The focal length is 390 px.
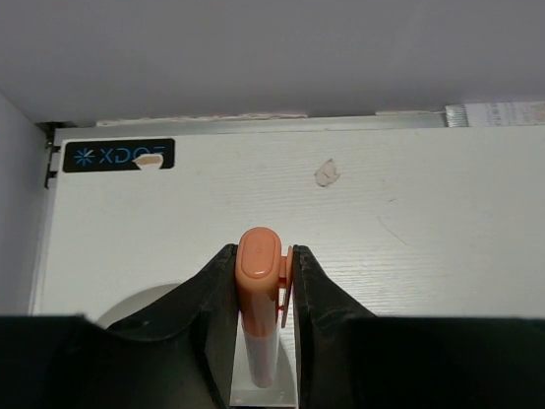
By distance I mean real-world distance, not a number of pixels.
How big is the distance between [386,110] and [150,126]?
26.7cm

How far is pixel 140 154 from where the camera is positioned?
0.397 metres

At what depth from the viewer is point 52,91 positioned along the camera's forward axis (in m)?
0.377

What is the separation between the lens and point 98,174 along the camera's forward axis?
38.8 cm

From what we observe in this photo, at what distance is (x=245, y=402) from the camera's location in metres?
0.233

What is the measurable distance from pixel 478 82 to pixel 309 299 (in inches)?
16.08

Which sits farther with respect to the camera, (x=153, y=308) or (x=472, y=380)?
(x=153, y=308)

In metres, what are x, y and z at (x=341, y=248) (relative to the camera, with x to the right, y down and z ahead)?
(0.066, 0.042, 0.367)

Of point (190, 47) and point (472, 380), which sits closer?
point (472, 380)

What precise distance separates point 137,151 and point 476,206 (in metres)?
0.351

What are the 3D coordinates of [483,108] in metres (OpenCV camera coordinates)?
(0.244, -0.110, 0.439)

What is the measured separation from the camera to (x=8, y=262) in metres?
0.359

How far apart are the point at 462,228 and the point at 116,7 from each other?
1.184 feet

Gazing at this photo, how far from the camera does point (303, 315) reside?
0.273ft

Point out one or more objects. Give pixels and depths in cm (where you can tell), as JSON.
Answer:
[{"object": "white bowl", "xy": [136, 304]}, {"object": "orange-pink marker", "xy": [258, 296], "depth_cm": 12.8}]

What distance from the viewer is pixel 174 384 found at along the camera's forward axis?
0.206 feet

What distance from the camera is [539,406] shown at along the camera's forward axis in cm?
2.9

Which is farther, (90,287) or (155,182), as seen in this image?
(155,182)
